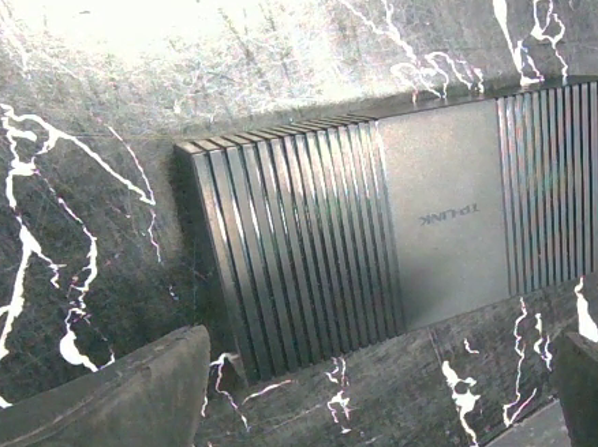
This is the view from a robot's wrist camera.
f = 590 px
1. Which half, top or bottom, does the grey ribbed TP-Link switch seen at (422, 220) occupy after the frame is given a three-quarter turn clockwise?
top
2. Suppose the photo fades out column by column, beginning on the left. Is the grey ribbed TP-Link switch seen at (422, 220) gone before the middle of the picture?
no
